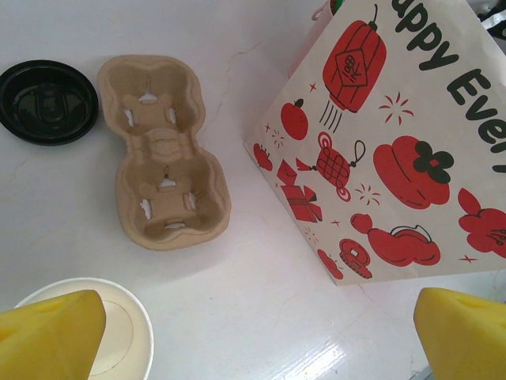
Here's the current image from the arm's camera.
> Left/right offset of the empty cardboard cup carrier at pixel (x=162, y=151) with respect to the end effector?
left: 4 inches
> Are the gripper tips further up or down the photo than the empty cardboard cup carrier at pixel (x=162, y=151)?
down
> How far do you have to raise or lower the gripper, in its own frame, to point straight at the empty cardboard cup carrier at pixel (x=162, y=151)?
down: 1 inch
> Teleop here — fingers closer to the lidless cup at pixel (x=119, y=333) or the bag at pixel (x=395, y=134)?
the bag
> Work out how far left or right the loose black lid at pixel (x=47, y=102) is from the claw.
left: 9 inches
